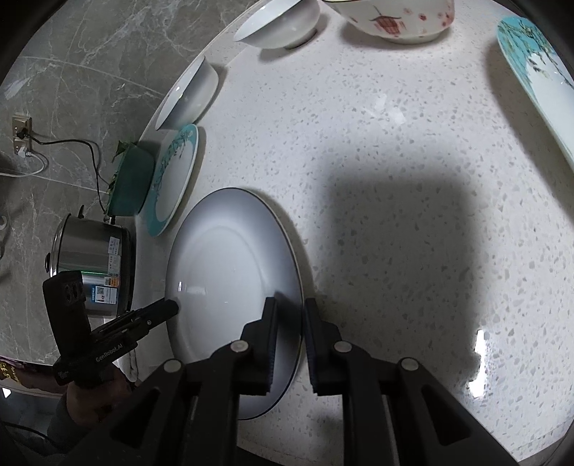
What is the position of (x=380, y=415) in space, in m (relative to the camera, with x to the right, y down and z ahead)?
(0.025, 0.048, 0.040)

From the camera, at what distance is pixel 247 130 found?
21.4 centimetres

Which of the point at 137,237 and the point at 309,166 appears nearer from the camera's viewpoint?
the point at 309,166

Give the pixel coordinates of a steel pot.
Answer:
(93,262)

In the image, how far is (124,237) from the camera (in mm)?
422

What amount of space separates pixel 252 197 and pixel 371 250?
0.307 feet

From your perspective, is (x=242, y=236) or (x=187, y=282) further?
(x=187, y=282)

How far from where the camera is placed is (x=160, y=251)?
30.5 cm

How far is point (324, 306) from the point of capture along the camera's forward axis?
122 millimetres

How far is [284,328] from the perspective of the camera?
125 mm

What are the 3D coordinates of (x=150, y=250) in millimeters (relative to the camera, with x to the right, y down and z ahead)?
(-245, 28, 342)

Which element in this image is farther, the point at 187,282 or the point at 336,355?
the point at 187,282

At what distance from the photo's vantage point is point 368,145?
12.5 centimetres

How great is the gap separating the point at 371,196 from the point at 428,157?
4.2cm

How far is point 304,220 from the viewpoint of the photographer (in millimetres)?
144

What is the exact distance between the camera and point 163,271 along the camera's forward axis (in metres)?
0.284

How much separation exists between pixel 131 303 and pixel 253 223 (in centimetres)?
46.3

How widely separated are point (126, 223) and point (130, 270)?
8.75 inches
